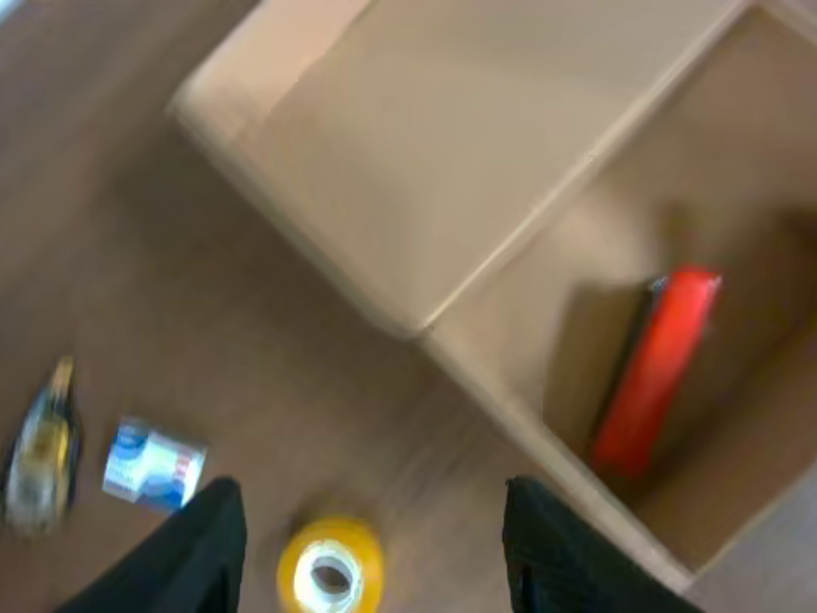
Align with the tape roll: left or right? left
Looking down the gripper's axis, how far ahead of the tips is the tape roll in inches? around 5.3 in
